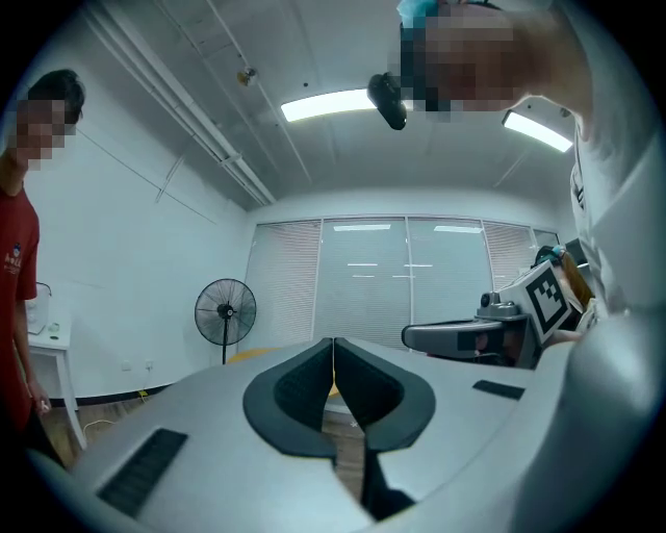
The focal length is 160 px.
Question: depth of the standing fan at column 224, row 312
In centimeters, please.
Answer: 167

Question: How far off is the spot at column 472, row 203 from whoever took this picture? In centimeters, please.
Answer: 185

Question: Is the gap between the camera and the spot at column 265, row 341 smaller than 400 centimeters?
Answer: yes

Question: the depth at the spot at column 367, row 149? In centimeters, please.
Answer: 228

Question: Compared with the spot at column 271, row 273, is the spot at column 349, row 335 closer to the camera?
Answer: yes

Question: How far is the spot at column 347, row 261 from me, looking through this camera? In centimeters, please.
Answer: 200

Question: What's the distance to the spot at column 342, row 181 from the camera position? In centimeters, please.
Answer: 235

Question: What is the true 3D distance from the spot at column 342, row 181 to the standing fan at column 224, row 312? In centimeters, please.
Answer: 253

